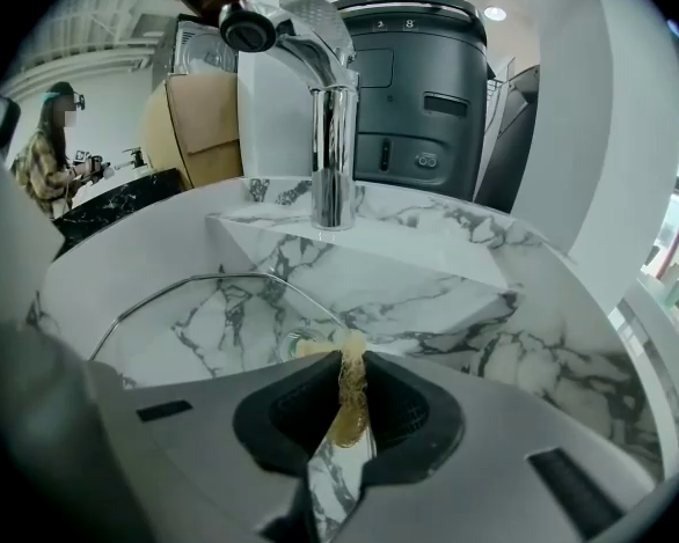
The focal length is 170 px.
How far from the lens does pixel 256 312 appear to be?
0.815 ft

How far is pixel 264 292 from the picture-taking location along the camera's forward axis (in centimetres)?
25.6

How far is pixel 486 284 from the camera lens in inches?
4.36

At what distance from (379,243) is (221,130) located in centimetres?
67.6

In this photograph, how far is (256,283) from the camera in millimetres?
253

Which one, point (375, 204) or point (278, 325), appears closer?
point (375, 204)

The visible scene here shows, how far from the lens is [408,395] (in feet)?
0.21

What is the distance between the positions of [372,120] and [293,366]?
1.815ft

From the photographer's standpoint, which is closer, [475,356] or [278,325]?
[475,356]

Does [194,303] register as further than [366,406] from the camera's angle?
Yes

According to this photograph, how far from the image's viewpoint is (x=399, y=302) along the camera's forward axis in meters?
0.16

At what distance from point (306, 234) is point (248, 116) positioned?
604 mm

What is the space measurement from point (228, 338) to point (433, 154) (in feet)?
1.92

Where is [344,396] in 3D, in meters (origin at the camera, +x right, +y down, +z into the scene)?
(0.002, 0.079, 0.098)

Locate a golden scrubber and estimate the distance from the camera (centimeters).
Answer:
(350, 398), 9.8 centimeters

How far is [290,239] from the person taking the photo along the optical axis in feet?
0.56

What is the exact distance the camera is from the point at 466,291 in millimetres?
120

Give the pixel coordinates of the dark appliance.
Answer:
(437, 83)

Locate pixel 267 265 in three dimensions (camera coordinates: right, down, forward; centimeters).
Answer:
(-9.2, -0.7, 21.5)

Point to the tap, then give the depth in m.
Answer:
(327, 107), 0.113 m
